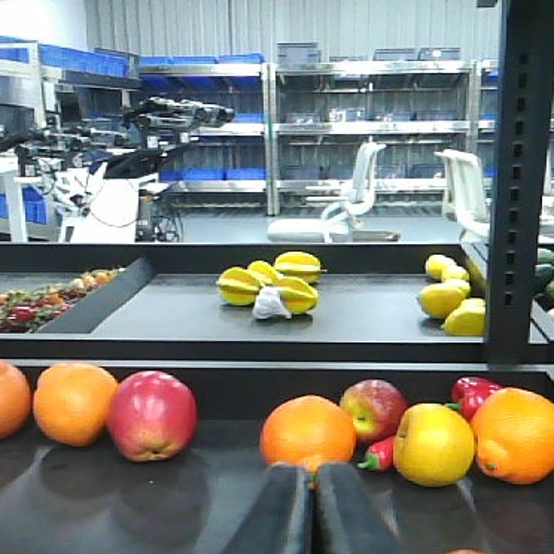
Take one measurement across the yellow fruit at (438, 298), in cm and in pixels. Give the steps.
Actual span ≈ 6.9 cm
Edge pixels: (425, 312), (452, 284)
Apparent span = √((452 − 425)² + (312 − 284)²) = 39 px
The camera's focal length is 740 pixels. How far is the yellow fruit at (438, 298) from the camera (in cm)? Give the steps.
Distance from the camera = focal length × actual span / apparent span = 740 × 6.9 / 39 = 130.9 cm
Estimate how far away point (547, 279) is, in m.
1.407
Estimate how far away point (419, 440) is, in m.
0.718
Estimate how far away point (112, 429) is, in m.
0.797
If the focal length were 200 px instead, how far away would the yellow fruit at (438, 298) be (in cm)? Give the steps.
Distance from the camera = focal length × actual span / apparent span = 200 × 6.9 / 39 = 35.4 cm
